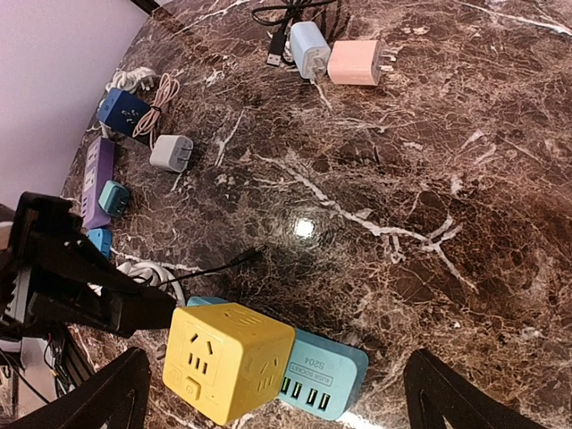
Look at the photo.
(1) left shift needed to align gripper with the yellow cube socket?
A: No
B: Yes
Solution: B: Yes
(2) Range to the yellow cube socket?
A: 26.1 centimetres
B: 5.3 centimetres
C: 9.0 centimetres
D: 15.4 centimetres
Solution: D: 15.4 centimetres
(3) Fingertips: closer than 70 centimetres to the white plug at 172,151?
A: No
B: Yes
Solution: B: Yes
(4) Give the end-effector-frame move to the blue power strip at 324,374, all three parts.
A: left by 3.1 centimetres, down by 8.8 centimetres, forward by 5.8 centimetres
B: left by 3.1 centimetres, up by 8.8 centimetres, forward by 5.8 centimetres
C: right by 3.1 centimetres, up by 8.8 centimetres, forward by 5.8 centimetres
D: right by 3.1 centimetres, down by 8.8 centimetres, forward by 5.8 centimetres
Solution: D: right by 3.1 centimetres, down by 8.8 centimetres, forward by 5.8 centimetres
